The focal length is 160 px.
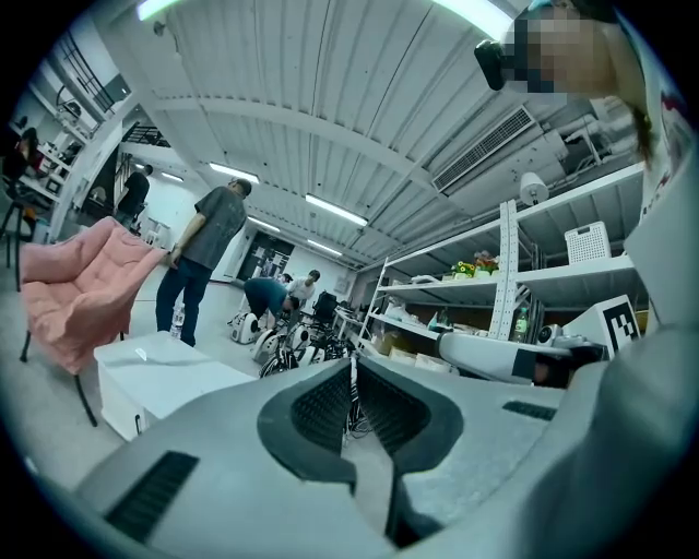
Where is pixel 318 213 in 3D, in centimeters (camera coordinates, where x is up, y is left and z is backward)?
(163.6, 82.2, -400.4)

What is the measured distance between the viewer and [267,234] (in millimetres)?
5209

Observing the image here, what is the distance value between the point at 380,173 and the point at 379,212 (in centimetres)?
96.3

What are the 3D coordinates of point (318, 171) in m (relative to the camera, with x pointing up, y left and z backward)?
(1.844, 0.562, -2.564)

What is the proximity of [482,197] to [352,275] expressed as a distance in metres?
4.526

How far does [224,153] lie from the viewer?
2480 mm

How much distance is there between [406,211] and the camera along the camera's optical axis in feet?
9.116

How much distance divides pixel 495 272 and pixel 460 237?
469 mm

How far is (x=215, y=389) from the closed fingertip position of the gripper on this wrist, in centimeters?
86.2

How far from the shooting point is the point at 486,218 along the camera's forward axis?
5.216ft

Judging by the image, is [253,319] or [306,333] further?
[306,333]

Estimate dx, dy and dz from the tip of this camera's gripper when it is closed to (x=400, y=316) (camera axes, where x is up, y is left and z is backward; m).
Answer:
(-0.410, -0.587, -1.802)

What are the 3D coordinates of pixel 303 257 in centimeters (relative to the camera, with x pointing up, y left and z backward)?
(68.6, 159.0, -537.2)

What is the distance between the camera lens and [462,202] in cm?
166.7

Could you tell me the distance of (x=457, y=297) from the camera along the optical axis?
4.894ft

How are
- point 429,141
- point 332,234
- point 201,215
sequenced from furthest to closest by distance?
point 332,234, point 429,141, point 201,215

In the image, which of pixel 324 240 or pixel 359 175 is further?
pixel 324 240

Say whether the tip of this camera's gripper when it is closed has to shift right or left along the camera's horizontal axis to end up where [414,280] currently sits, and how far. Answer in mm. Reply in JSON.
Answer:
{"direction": "right", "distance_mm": 634}

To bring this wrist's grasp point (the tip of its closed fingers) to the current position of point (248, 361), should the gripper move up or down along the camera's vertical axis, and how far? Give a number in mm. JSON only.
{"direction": "down", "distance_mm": 899}

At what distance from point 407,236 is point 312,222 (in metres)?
2.742

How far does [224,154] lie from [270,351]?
3978 mm

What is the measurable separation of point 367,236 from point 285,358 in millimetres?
3632

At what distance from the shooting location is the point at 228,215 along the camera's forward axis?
1.085 meters

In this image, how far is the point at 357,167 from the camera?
2.194m

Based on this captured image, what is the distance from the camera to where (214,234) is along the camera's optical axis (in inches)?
40.28

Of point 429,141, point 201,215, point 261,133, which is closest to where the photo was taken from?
point 201,215

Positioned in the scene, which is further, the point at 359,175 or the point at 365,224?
the point at 365,224
